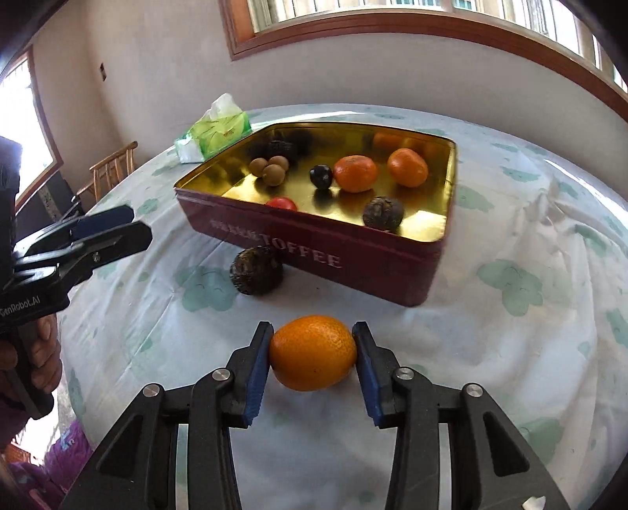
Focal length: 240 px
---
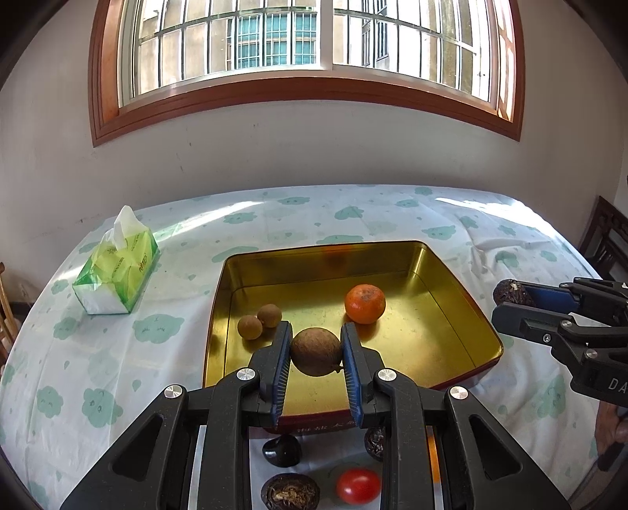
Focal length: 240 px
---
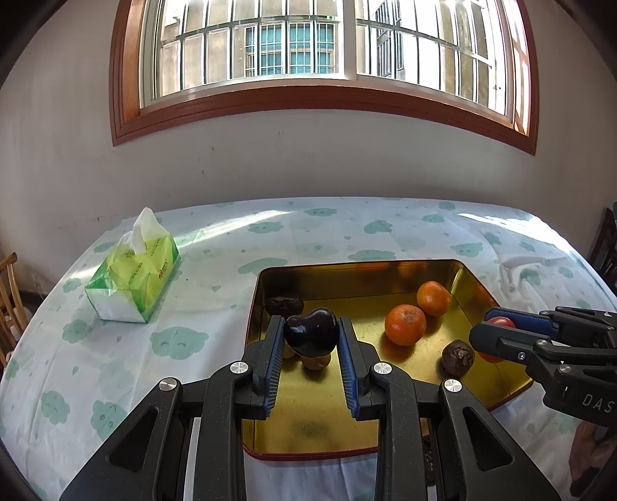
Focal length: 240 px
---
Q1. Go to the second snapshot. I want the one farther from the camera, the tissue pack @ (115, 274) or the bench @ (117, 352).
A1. The tissue pack.

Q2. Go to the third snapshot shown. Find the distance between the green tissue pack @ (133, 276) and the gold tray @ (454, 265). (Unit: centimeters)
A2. Around 38.2 centimeters.

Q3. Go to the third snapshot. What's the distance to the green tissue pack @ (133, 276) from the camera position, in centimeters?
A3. Around 22.1 centimeters.

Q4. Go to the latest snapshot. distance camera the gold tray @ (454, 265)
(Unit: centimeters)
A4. Around 24.9 centimeters.

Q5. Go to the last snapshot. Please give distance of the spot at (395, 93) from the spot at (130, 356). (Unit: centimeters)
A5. Around 76.4 centimeters.

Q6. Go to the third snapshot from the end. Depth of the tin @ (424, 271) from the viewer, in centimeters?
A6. Around 11.6 centimeters.

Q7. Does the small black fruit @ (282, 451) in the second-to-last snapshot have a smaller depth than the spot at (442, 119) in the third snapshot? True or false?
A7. True.

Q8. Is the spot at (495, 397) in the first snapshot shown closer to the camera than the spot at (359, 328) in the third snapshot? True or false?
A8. True.

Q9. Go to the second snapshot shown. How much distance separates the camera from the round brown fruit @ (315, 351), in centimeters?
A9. Around 10.2 centimeters.

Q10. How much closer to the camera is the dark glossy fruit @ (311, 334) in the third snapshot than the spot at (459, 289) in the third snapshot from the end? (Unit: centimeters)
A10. 3.0 centimeters.

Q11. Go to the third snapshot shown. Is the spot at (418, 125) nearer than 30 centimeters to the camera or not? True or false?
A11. False.

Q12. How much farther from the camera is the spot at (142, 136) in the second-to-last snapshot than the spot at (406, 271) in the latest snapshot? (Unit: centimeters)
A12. 24.3 centimeters.

